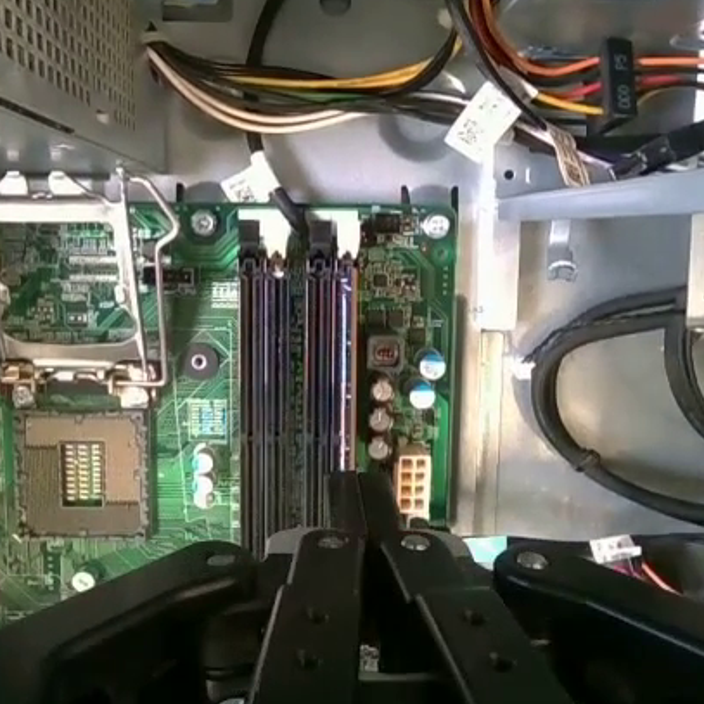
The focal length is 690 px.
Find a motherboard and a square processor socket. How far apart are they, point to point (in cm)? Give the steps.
Motherboard: pixel (300, 367), depth ≈ 21.2 cm
Square processor socket: pixel (85, 462), depth ≈ 21.9 cm
Gap in the image plane ≈ 7.6 cm
Depth gap = 21.9 − 21.2 = 0.7 cm
Total distance = √(gap in the image plane² + depth gap²) = √(7.6² + 0.7²) = 7.6 cm
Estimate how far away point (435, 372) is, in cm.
21.1
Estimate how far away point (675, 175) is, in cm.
11.4
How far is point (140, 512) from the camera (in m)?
0.220
